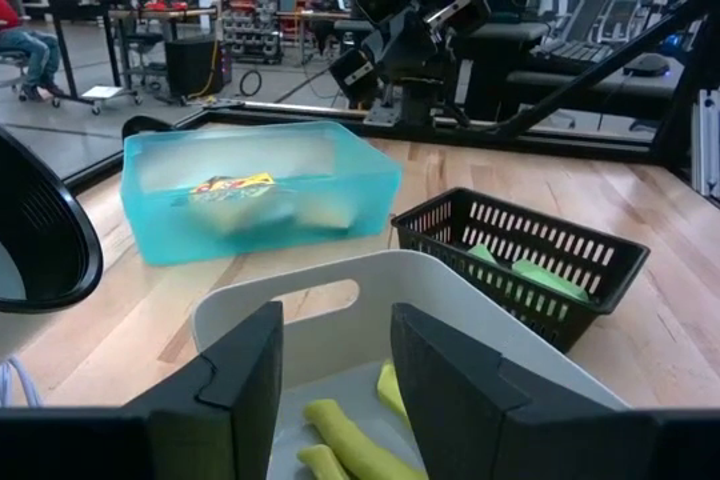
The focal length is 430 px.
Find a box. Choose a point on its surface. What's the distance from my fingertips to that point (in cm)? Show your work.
Where the fingertips would meet: at (338, 319), depth ≈ 11.0 cm
Box: at (326, 202), depth ≈ 43.5 cm
Forward = object depth - fingertip depth = 43.5 - 11.0 = 32.5 cm
Right of the fingertips ≈ 1.8 cm
Down from the fingertips ≈ -6.1 cm
Straight-line distance = √(forward² + right² + down²) = √(32.5² + 1.8² + (-6.1)²) = 33.1 cm
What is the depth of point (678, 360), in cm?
33.6
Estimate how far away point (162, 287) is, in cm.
39.7
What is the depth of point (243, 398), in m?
0.064
